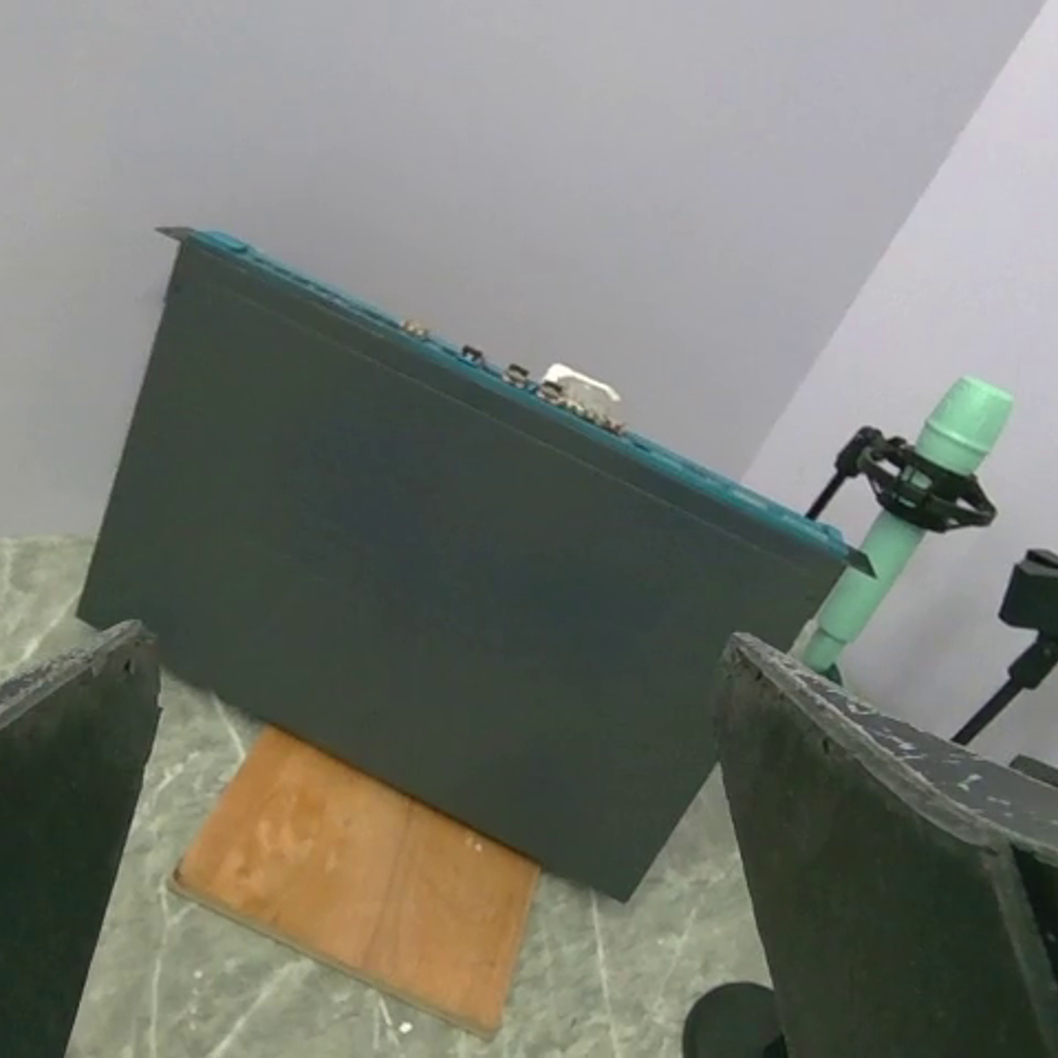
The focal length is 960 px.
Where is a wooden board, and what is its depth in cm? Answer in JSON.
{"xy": [342, 869], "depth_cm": 62.1}
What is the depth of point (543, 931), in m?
0.650
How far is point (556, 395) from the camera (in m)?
0.655
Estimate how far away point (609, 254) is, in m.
0.831
